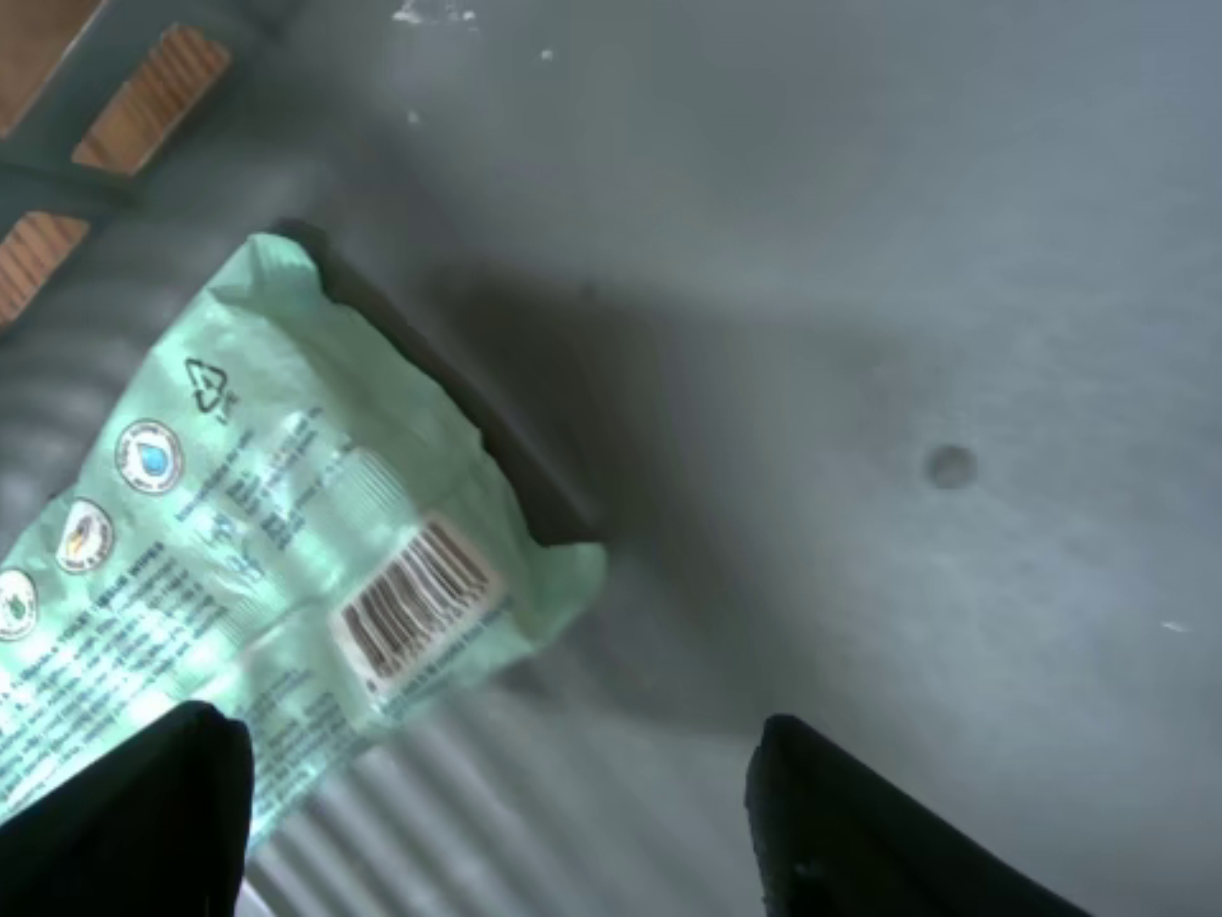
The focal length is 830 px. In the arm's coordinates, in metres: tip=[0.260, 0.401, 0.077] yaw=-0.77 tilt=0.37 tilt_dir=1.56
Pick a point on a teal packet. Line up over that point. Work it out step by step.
Teal packet: at (281, 569)
Going straight down, the gripper lands at: (547, 631)
Gap right in the image ≈ -0.045 m
Gap up in the image ≈ 0.006 m
Image right, in the arm's axes = (cos(yaw), sin(yaw)) = (cos(-0.77), sin(-0.77)) = (0.718, -0.696)
Image up, in the arm's axes = (-sin(yaw), cos(yaw)) = (0.696, 0.718)
Move = gap right × image right + gap up × image up = -0.045 × (0.718, -0.696) + 0.006 × (0.696, 0.718) = (-0.028, 0.036) m
New position = tip + move = (0.260, 0.401) + (-0.028, 0.036) = (0.232, 0.437) m
Length of the move = √((-0.028)² + 0.036²) = 0.046 m
Already lined up (within 0.02 m)? 0.046 ≥ 0.02, so no
